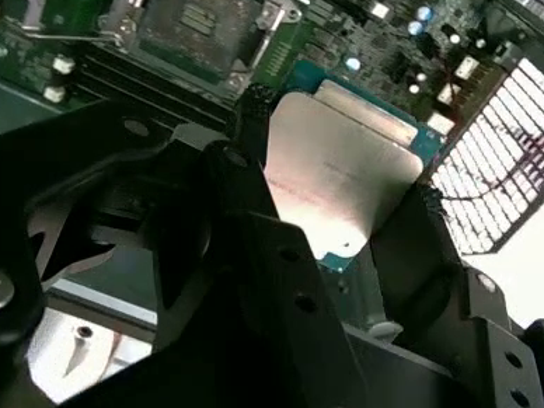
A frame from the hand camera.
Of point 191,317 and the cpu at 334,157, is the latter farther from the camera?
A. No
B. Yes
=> B
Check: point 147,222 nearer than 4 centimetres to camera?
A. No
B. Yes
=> A
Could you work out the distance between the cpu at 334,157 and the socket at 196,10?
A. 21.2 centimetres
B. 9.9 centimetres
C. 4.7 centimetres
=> A
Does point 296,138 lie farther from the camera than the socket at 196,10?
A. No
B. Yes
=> A
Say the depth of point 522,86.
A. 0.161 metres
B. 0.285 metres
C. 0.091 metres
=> B
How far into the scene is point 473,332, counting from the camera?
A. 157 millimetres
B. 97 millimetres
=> B
